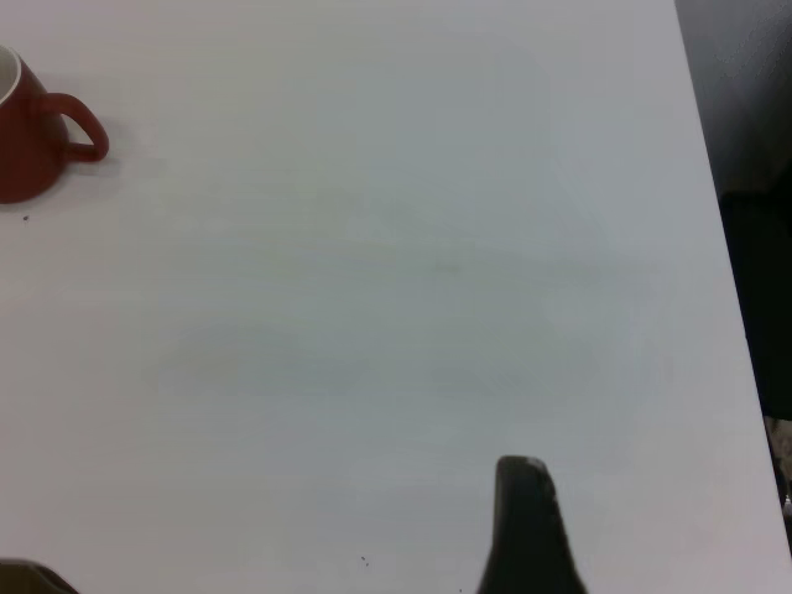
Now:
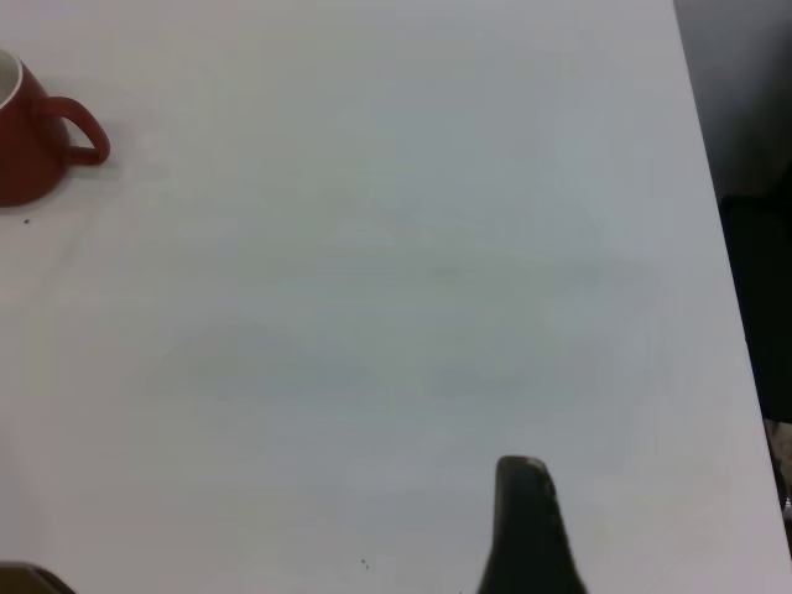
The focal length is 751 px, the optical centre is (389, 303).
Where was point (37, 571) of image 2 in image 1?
[38, 568]
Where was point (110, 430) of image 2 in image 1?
[110, 427]
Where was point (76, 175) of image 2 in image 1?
[75, 171]
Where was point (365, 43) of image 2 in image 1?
[365, 40]
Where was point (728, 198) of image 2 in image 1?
[729, 194]
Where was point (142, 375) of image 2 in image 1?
[142, 373]
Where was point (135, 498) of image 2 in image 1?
[134, 495]
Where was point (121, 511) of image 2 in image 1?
[121, 509]
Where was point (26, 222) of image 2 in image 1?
[25, 218]
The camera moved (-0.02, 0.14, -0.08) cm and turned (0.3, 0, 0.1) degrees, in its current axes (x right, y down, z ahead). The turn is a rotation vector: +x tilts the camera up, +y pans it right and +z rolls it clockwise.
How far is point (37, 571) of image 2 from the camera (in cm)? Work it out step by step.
Same point in image 1: (38, 568)
Lens distortion: small
Without the rotation = (38, 568) rotated by (-0.3, 0, -0.1) degrees = (38, 573)
Shift in y = 573 − 571 = 2 px, too small to triangulate
Estimated depth ≈ 45.2 cm
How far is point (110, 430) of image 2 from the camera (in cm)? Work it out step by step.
Same point in image 1: (110, 427)
Lens distortion: small
Without the rotation = (110, 427) rotated by (-0.3, 0, -0.1) degrees = (110, 432)
Shift in y = 432 − 430 = 2 px, too small to triangulate
Estimated depth ≈ 49.2 cm
